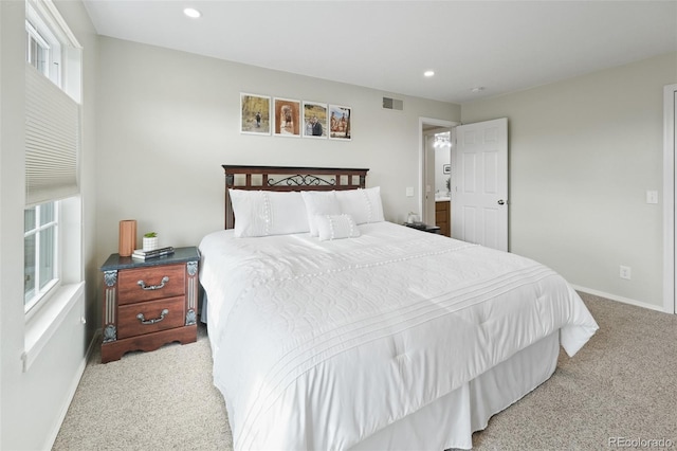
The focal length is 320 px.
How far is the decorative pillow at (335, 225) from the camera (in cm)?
278.9
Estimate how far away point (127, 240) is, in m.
2.551
